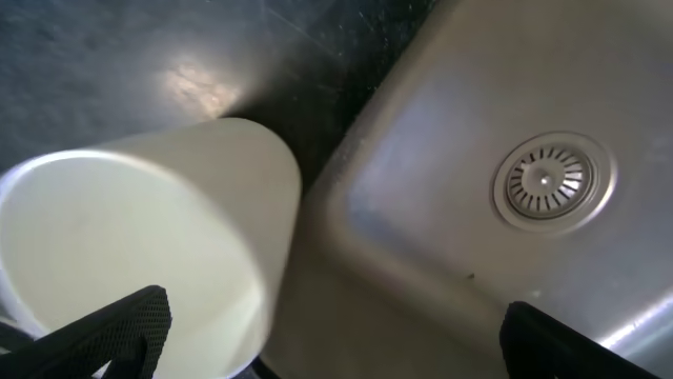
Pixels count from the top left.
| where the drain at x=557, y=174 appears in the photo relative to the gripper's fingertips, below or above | above |
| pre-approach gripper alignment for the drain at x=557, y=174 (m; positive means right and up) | 0.10, 0.01 |
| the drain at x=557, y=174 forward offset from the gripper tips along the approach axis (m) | 0.08 |
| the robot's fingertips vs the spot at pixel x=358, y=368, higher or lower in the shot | higher |
